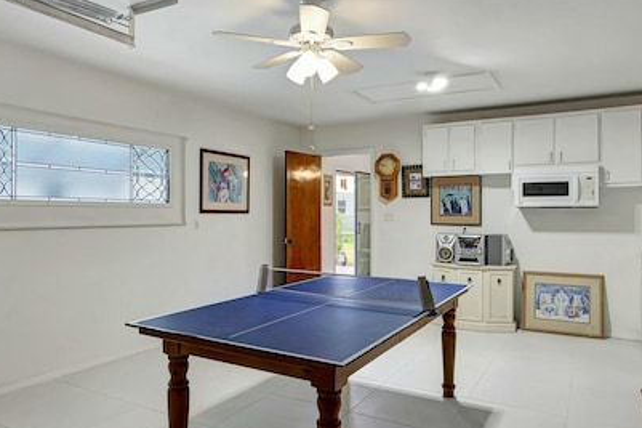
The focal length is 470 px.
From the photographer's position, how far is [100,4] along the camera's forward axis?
2599 mm

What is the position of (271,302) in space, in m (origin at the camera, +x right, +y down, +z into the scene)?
(-0.31, 0.54, 2.87)

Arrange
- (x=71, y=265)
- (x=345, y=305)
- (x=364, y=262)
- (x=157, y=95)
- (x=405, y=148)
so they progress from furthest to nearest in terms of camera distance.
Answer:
(x=364, y=262) > (x=405, y=148) > (x=157, y=95) > (x=71, y=265) > (x=345, y=305)

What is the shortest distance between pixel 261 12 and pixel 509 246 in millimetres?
3906

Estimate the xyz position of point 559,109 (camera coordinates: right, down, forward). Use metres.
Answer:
(2.58, -1.13, 5.09)

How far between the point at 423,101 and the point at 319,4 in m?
2.80

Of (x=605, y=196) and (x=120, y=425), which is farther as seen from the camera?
(x=605, y=196)

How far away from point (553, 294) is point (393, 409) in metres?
2.87

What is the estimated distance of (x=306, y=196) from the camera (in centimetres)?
625

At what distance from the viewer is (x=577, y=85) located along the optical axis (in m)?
4.42

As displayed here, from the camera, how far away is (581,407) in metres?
3.16

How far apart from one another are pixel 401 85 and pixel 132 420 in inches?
136

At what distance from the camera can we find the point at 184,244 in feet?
15.7

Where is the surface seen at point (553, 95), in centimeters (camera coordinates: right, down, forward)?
(237, -122, 479)

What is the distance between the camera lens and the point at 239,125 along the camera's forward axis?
551 cm

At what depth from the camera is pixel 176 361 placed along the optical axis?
2.20m

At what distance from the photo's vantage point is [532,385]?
3.55 meters

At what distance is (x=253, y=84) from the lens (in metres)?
4.30

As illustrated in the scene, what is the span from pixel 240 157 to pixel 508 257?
3.26 meters

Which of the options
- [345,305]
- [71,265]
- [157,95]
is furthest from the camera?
[157,95]

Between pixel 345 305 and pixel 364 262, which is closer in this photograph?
pixel 345 305

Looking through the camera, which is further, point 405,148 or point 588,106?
point 405,148

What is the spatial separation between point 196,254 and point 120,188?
1103 mm
